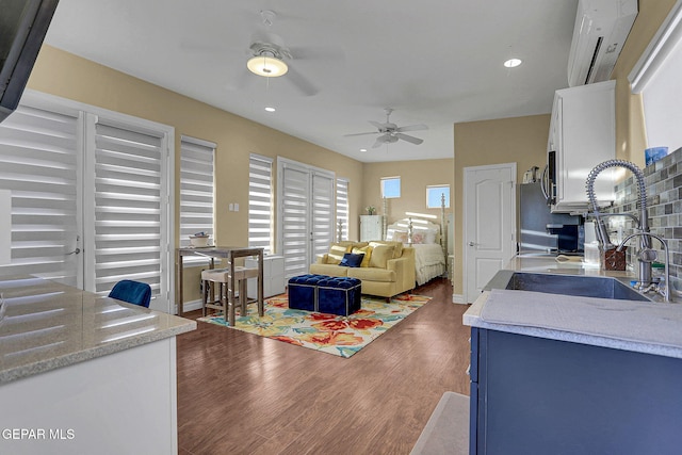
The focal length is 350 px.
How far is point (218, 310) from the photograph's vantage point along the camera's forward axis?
4582 millimetres

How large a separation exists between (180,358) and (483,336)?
2.83 meters

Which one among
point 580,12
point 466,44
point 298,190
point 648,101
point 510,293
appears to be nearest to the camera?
point 510,293

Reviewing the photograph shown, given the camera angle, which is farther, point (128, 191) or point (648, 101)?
point (128, 191)

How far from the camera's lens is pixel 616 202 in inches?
93.2

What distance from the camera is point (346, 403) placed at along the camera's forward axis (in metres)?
2.29

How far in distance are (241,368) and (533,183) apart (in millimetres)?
3947

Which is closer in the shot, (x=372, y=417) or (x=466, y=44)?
(x=372, y=417)

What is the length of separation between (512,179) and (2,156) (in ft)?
19.2

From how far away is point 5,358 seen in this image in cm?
80

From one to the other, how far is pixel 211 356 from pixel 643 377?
3.02 m

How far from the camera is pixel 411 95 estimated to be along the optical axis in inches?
174

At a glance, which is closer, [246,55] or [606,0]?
[606,0]

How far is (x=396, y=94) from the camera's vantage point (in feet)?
14.4

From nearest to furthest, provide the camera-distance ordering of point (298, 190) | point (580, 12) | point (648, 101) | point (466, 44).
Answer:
point (648, 101) → point (580, 12) → point (466, 44) → point (298, 190)

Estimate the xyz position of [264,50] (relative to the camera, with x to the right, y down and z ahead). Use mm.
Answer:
(-631, -1466, 2891)

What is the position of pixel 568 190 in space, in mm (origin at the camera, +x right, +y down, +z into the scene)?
(1637, -268, 2510)

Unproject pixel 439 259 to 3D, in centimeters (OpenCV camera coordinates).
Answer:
(217, 70, 769)

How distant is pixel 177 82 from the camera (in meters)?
4.11

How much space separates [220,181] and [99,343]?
438 cm

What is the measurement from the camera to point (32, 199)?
10.5 ft

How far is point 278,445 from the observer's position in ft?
6.08

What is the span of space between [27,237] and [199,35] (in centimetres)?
239
